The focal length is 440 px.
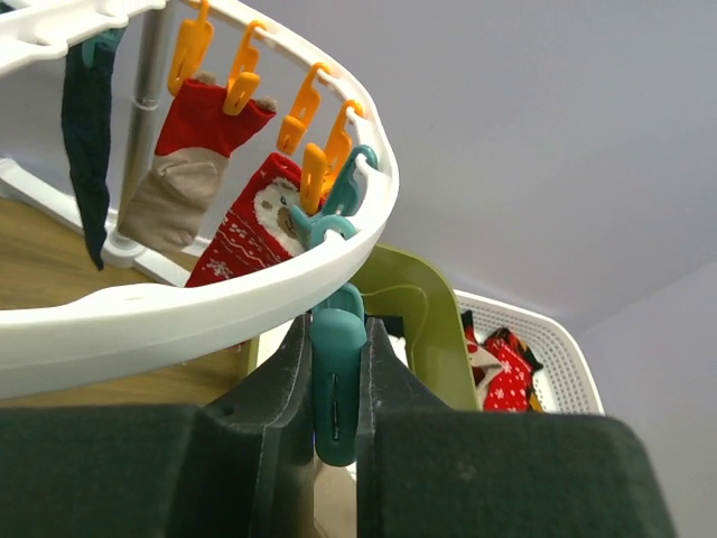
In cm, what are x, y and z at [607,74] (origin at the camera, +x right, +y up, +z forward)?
(27.5, 22.3, 48.4)

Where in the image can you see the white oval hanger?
[168, 319]

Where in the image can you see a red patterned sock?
(249,233)

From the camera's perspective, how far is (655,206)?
62.8 cm

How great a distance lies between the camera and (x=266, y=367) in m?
0.100

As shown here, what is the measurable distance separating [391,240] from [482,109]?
24.3 cm

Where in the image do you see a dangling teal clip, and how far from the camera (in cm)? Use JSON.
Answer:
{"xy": [337, 392], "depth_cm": 11.9}

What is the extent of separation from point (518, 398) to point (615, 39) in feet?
1.782

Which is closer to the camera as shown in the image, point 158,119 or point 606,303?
point 158,119

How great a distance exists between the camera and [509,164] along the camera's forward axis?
577 millimetres

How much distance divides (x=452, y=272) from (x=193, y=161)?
53.6 centimetres

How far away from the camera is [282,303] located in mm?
114

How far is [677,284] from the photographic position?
2.467ft

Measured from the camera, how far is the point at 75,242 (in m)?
0.576

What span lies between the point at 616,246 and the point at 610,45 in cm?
33.8

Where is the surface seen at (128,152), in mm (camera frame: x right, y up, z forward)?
(-256, 133, 476)

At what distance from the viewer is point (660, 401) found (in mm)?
724

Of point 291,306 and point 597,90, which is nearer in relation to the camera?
point 291,306

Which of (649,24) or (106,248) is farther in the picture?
(106,248)

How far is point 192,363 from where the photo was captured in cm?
55.8
